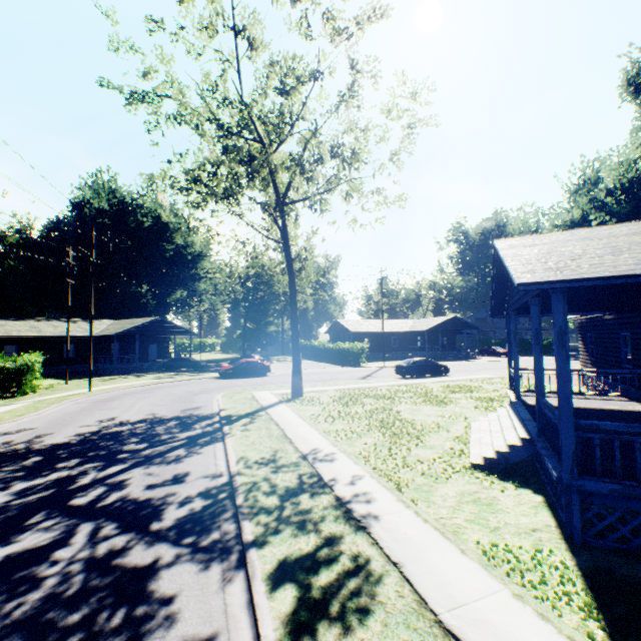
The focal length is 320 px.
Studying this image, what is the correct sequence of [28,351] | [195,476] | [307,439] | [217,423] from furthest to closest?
1. [28,351]
2. [217,423]
3. [307,439]
4. [195,476]

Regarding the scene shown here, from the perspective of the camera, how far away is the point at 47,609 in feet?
14.3

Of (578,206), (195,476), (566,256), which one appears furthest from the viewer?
(578,206)

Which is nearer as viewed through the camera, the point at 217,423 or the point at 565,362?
the point at 565,362

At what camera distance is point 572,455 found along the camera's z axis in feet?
18.2

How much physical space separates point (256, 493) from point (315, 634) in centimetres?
378

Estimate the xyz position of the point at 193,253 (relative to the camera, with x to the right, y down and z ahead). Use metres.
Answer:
(-25.60, -13.46, 64.75)

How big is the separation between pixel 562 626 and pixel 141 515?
23.6 ft

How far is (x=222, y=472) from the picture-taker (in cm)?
878

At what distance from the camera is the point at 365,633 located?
379 cm

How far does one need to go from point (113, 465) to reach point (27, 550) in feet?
12.9

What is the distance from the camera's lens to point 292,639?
373 cm

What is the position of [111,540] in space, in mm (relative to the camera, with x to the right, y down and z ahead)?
(-3802, 4003, 5836)

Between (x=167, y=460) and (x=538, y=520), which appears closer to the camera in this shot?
(x=538, y=520)

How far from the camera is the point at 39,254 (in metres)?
48.5

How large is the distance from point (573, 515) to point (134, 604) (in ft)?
23.0

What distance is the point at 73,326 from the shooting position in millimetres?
38875

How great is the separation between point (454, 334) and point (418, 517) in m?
55.3

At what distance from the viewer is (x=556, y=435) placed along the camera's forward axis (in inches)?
248

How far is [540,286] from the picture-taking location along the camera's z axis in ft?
17.8

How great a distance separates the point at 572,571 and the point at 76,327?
47.7 metres

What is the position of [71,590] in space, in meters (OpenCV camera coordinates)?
(-3.63, 3.94, 4.68)

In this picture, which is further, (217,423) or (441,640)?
(217,423)
